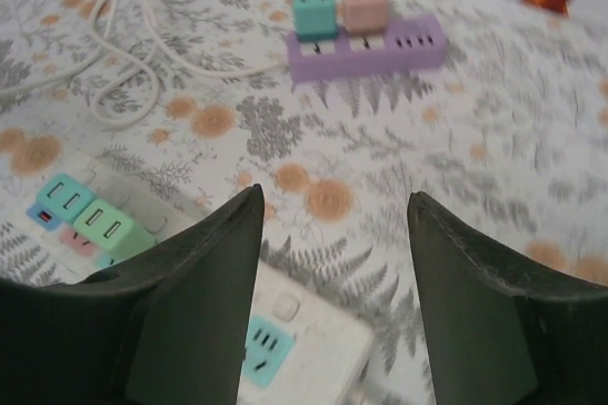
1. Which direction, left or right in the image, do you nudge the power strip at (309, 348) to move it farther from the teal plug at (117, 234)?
right
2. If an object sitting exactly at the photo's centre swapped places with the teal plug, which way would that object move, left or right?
left
